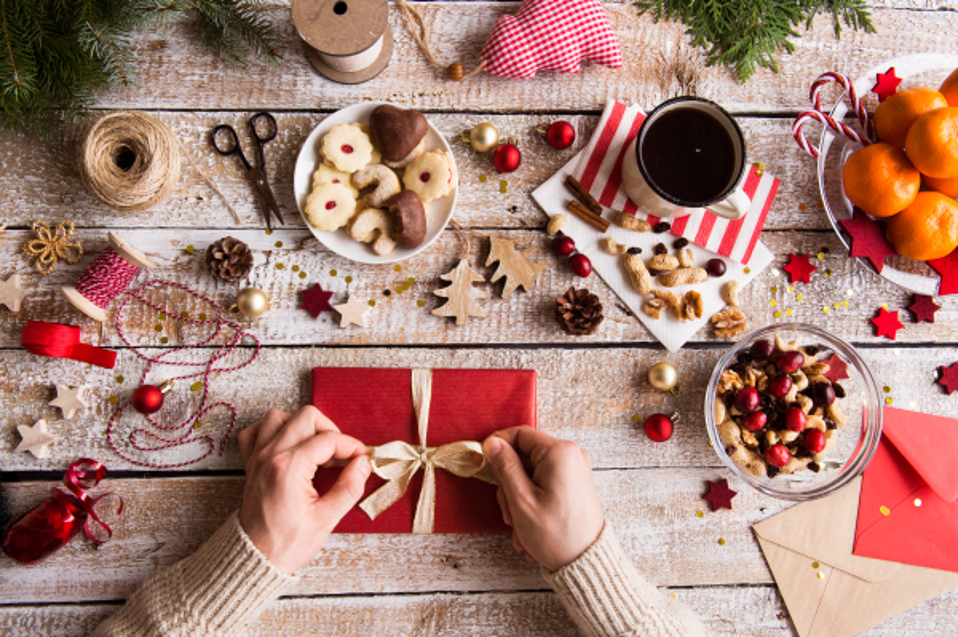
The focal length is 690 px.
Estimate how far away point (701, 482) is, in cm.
60.7
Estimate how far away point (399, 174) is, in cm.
58.1
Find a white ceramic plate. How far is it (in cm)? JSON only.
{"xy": [340, 235], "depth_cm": 56.9}
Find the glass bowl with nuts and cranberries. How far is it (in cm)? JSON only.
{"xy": [794, 411], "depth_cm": 56.7}
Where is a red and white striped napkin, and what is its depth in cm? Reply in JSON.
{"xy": [687, 225], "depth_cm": 60.4}
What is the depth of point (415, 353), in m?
0.598
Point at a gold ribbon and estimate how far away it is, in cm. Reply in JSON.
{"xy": [422, 457], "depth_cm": 56.8}
